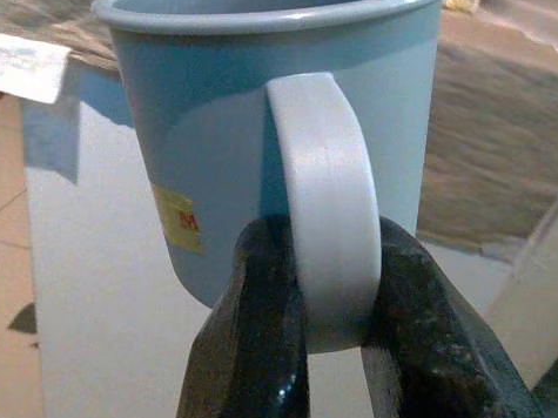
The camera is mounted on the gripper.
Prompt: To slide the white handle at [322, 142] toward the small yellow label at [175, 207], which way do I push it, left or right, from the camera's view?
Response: left

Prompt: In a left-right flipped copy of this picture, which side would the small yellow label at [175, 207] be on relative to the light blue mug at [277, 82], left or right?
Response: right

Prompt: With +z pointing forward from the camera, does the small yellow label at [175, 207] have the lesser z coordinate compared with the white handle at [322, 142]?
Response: no

